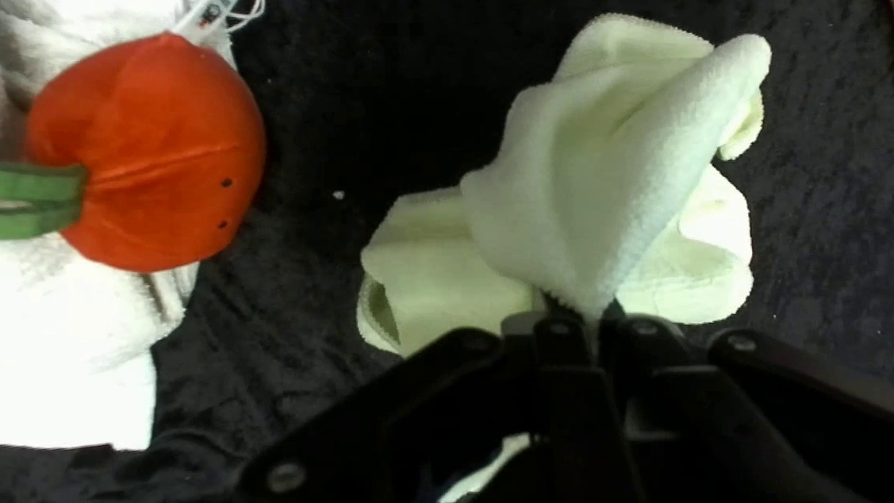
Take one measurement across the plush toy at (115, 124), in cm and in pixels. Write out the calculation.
Real size: about 7.3 cm
Edge pixels: (90, 258), (132, 41)
Size in the image = sqrt((132 - 90)^2 + (258 - 41)^2) = 221 px
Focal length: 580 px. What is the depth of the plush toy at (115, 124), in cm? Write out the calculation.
Distance = focal length * real size / size in the image = 580 * 7.3 / 221 = 19.2 cm
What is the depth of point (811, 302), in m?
0.385
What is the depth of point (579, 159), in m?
0.153
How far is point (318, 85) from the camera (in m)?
0.267
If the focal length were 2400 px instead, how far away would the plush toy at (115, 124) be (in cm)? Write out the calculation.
Distance = focal length * real size / size in the image = 2400 * 7.3 / 221 = 79.3 cm
